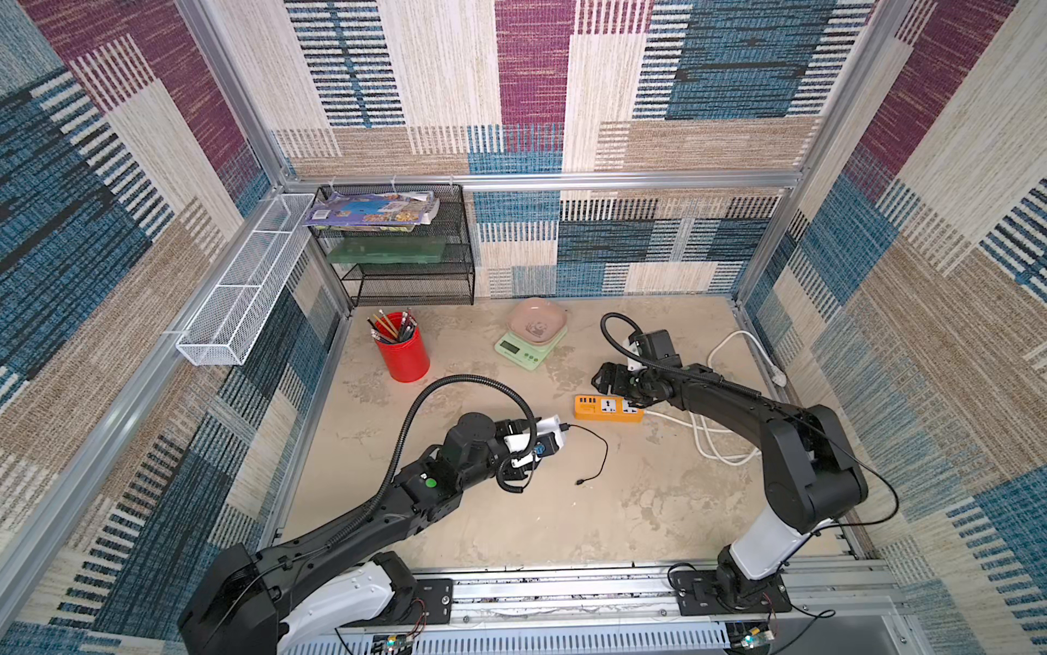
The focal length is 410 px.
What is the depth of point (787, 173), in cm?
95.7
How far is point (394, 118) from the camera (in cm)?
85.3
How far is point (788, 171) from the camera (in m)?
0.960
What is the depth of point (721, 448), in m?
0.929
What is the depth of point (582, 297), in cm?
127.7
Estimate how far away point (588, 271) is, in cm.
120.8
